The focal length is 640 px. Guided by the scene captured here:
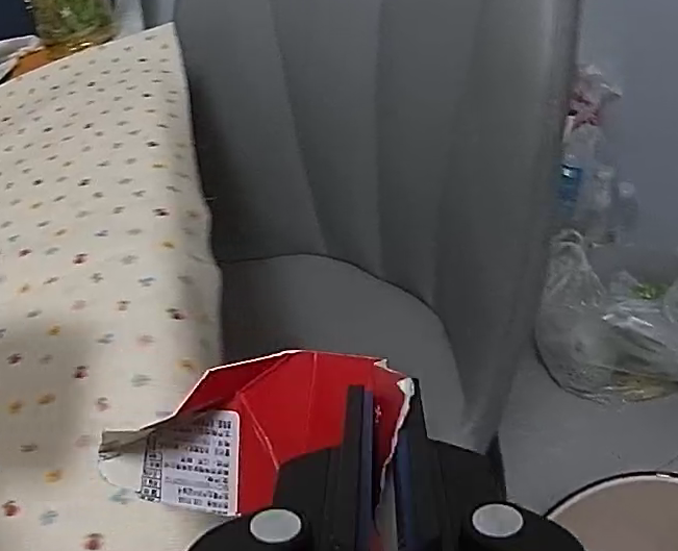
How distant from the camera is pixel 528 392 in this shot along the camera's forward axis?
1.079 meters

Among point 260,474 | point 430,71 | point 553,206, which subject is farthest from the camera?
point 430,71

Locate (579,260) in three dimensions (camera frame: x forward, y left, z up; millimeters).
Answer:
(958, -378, 20)

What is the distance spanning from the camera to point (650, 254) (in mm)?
929

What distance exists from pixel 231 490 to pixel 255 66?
0.584 m

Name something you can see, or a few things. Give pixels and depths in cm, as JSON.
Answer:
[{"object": "carton", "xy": [268, 437], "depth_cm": 15.2}]

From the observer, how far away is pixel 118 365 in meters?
0.282

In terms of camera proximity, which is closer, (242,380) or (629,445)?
(242,380)

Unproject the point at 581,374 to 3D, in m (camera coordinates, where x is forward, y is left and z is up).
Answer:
(1.016, -0.405, -0.171)

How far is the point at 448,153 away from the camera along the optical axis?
55.3cm

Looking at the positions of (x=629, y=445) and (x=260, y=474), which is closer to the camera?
(x=260, y=474)

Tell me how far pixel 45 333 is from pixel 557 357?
89.2 cm

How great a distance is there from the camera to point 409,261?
26.76 inches

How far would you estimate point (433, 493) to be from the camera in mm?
89

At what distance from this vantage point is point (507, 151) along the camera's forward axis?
44.0 centimetres

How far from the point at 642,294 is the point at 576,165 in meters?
0.247

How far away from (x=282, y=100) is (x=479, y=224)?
0.952ft

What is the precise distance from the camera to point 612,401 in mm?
1024
